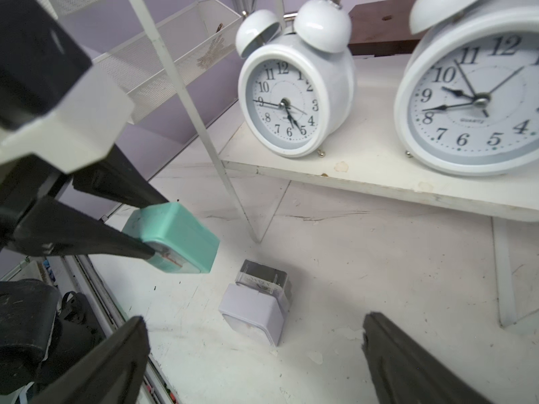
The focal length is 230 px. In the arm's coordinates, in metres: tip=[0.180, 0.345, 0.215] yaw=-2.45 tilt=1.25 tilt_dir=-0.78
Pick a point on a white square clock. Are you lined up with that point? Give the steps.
White square clock: pixel (254, 314)
Spot straight below the gripper: (310, 389)
Offset right in the picture: about -0.042 m
Offset up in the picture: about 0.053 m
Picture right, in the arm's axes = (cos(yaw), sin(yaw)) = (cos(-2.45), sin(-2.45)) = (-0.770, -0.638)
Picture up, in the arm's axes = (-sin(yaw), cos(yaw)) = (0.638, -0.770)
Move = offset right * picture right + offset up * picture up = -0.042 * (-0.770, -0.638) + 0.053 * (0.638, -0.770) = (0.066, -0.014) m
Target = tip + move = (0.180, 0.345) + (0.066, -0.014) = (0.246, 0.331) m
Length of the move = sqrt(0.066^2 + (-0.014)^2) = 0.067 m
Lined up (within 0.02 m)? 0.067 >= 0.02, so no
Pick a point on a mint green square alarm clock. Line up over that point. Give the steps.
Mint green square alarm clock: pixel (176, 237)
Spot straight below the gripper: (310, 389)
Offset right in the picture: about -0.066 m
Offset up in the picture: about 0.066 m
Picture right, in the arm's axes = (cos(yaw), sin(yaw)) = (cos(-2.45), sin(-2.45)) = (-0.770, -0.638)
Picture up, in the arm's axes = (-sin(yaw), cos(yaw)) = (0.638, -0.770)
Move = offset right * picture right + offset up * picture up = -0.066 * (-0.770, -0.638) + 0.066 * (0.638, -0.770) = (0.093, -0.009) m
Target = tip + move = (0.180, 0.345) + (0.093, -0.009) = (0.273, 0.336) m
Length of the move = sqrt(0.093^2 + (-0.009)^2) = 0.093 m
Lined up already (within 0.02 m)? 0.093 >= 0.02, so no
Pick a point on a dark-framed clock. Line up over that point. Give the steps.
Dark-framed clock: pixel (263, 276)
Spot straight below the gripper: (310, 389)
Offset right in the picture: about -0.031 m
Offset up in the picture: about 0.091 m
Picture right, in the arm's axes = (cos(yaw), sin(yaw)) = (cos(-2.45), sin(-2.45)) = (-0.770, -0.638)
Picture up, in the arm's axes = (-sin(yaw), cos(yaw)) = (0.638, -0.770)
Move = offset right * picture right + offset up * picture up = -0.031 * (-0.770, -0.638) + 0.091 * (0.638, -0.770) = (0.082, -0.050) m
Target = tip + move = (0.180, 0.345) + (0.082, -0.050) = (0.262, 0.295) m
Length of the move = sqrt(0.082^2 + (-0.050)^2) = 0.096 m
Lined up already (within 0.02 m)? 0.096 >= 0.02, so no
